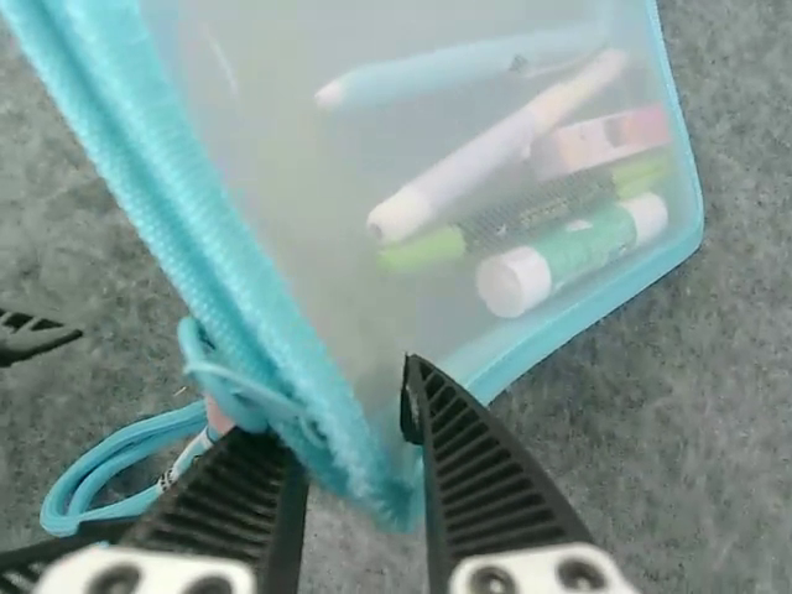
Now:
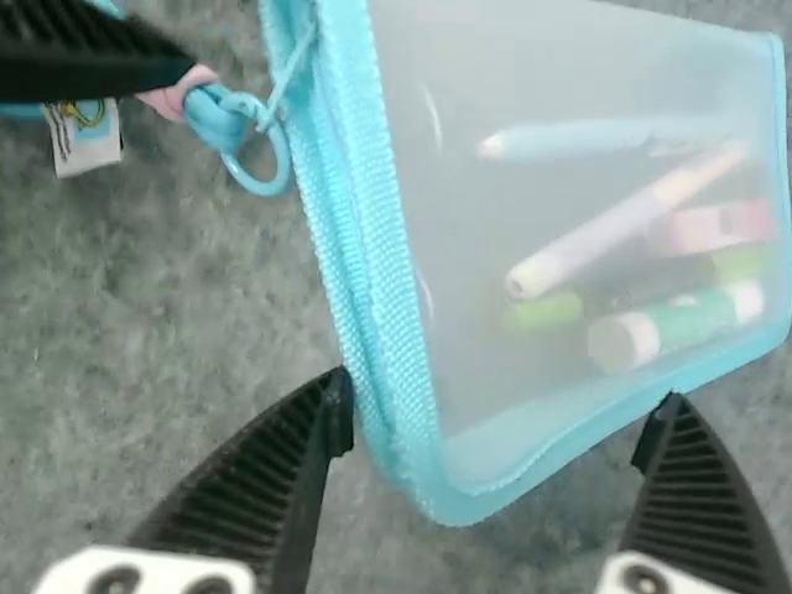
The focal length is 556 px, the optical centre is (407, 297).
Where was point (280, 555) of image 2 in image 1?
on the gripper
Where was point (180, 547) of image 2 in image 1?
on the gripper
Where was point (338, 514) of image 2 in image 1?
out of view
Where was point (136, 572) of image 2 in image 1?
on the gripper
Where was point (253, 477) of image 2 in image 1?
on the gripper
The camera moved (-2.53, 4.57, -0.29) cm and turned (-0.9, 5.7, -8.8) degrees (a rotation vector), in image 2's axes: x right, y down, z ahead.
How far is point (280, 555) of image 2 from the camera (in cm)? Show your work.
Match in image 1: it moves with the camera, so can't triangulate
Estimated depth ≈ 8.3 cm
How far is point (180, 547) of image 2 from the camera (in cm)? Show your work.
Match in image 1: it moves with the camera, so can't triangulate
Estimated depth ≈ 8.0 cm
